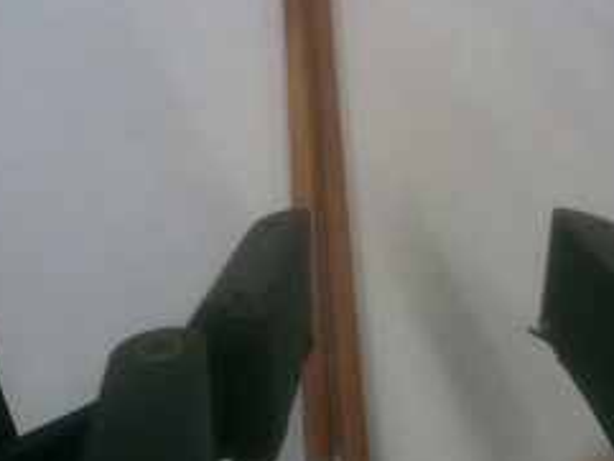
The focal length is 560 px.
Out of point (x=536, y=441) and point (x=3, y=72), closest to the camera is point (x=536, y=441).
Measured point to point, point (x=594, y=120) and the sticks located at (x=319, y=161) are 8.0 centimetres apart.
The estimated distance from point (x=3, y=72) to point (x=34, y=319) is 7.5 centimetres.
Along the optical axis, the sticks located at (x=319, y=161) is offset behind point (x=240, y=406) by 8.6 centimetres.
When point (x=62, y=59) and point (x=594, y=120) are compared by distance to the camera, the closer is point (x=594, y=120).
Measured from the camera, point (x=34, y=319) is 16.5 centimetres away.
